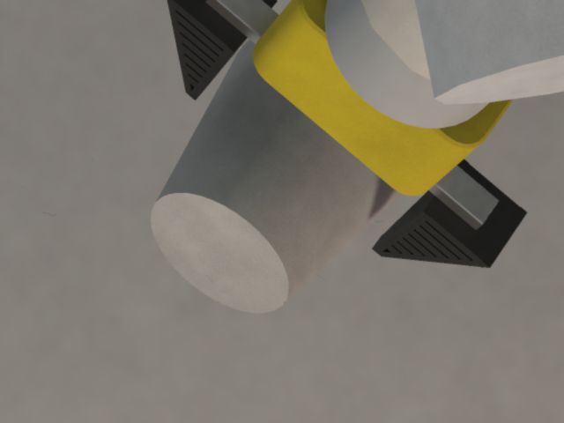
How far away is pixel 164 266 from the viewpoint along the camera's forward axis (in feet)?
5.280

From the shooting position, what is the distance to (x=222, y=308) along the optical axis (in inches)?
63.27

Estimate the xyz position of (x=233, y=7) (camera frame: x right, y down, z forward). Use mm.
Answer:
(-18, -74, 738)

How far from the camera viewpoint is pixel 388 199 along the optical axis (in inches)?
31.90

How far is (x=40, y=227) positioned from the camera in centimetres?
161.2

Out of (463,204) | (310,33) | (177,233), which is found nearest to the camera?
(310,33)

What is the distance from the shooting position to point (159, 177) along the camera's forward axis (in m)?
1.614

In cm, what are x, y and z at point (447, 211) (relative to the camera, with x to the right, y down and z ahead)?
(6.0, 0.0, 74.7)

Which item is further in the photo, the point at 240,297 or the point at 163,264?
the point at 163,264

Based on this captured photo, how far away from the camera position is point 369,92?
68.2 cm

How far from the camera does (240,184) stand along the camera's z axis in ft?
2.514

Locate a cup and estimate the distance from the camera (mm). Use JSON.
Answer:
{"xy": [262, 196], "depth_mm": 766}

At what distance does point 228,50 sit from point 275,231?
72 millimetres

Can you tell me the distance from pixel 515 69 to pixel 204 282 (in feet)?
0.861

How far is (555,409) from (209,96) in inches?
14.46

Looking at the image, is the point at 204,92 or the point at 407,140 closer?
the point at 407,140

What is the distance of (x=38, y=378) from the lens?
1.604 metres

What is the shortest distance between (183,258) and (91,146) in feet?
2.701
